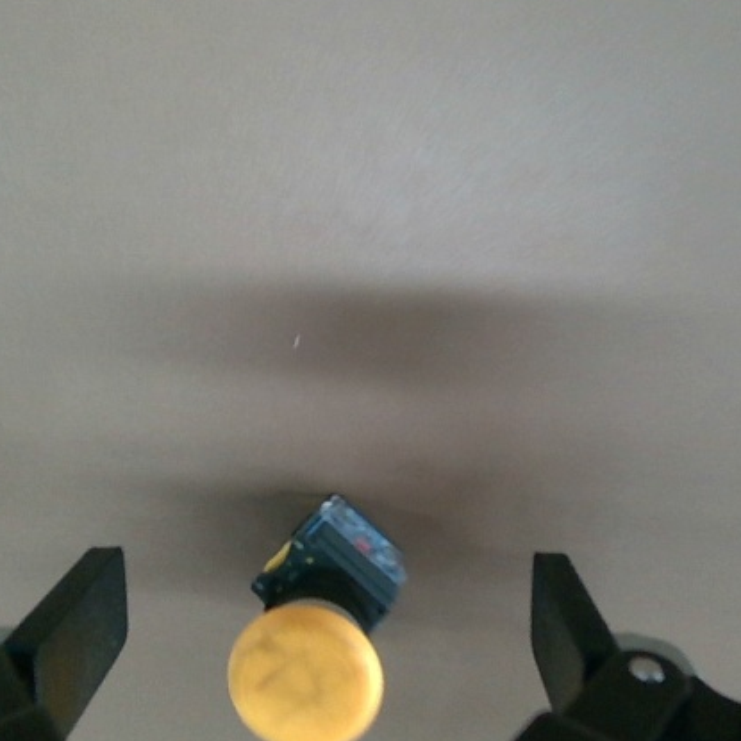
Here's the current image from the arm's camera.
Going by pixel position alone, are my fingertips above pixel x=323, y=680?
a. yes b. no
a.
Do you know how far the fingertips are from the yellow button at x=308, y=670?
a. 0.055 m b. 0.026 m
b.
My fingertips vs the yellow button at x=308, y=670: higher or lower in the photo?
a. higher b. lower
a.
